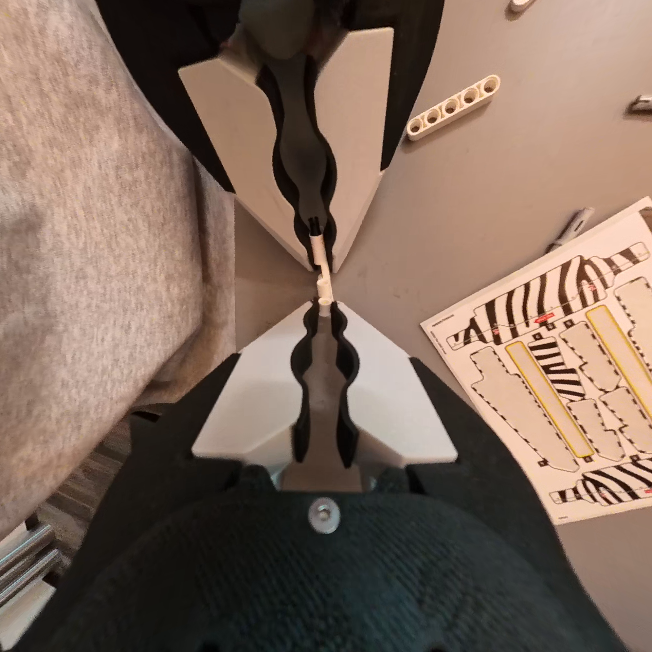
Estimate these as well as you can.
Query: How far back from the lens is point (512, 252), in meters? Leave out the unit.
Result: 0.137
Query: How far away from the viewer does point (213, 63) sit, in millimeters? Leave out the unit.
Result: 81
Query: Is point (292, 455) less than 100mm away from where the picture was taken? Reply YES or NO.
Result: YES
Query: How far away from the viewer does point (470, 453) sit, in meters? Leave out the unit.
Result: 0.064
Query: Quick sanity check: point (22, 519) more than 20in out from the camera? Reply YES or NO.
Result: NO
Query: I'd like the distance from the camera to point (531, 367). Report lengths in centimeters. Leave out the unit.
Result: 14.5
